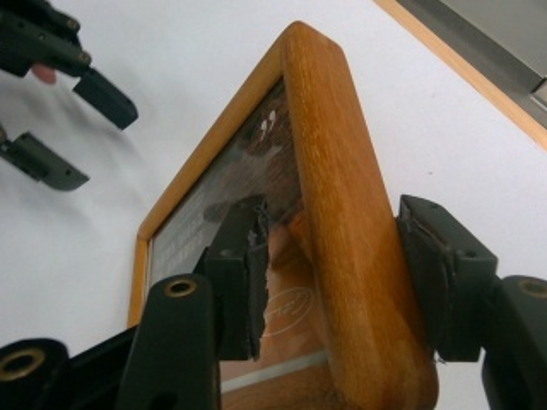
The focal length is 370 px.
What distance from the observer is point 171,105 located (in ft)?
1.01

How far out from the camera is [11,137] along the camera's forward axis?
27.2 centimetres

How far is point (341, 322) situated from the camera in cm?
7.5

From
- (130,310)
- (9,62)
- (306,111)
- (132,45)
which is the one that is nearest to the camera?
(306,111)

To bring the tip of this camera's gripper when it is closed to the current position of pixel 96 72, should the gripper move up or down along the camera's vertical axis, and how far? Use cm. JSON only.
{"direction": "up", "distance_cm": 9.1}

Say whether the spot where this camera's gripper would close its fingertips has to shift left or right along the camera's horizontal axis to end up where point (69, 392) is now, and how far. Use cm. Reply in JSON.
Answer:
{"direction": "left", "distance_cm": 4.9}

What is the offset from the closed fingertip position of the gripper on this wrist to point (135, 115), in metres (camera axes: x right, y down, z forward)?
(-0.111, -0.068, 0.149)

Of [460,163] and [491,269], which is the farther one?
[460,163]

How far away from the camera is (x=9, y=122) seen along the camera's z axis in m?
0.28

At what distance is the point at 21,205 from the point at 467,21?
1.73 m

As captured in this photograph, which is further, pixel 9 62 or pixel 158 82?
pixel 158 82

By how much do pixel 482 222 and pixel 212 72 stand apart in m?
0.26

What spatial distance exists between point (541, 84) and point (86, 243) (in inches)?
65.18

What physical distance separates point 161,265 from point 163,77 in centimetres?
18.0

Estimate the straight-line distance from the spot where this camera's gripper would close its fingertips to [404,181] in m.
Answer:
0.21

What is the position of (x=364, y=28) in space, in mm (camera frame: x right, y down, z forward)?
(101, -195, 400)

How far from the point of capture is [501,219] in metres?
0.29

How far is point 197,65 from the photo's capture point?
333 millimetres

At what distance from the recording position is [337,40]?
0.38 meters

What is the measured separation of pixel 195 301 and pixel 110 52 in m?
0.32

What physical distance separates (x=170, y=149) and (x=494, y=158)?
11.22 inches

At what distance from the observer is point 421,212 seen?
0.09 m

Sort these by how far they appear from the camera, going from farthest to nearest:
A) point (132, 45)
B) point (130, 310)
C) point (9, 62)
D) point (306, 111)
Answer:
point (132, 45)
point (9, 62)
point (130, 310)
point (306, 111)

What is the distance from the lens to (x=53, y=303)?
0.22 m

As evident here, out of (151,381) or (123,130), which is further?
(123,130)

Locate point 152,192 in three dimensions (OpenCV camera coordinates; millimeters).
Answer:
(-83, -9, 266)

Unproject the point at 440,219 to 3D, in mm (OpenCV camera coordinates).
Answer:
(40, 3, 86)
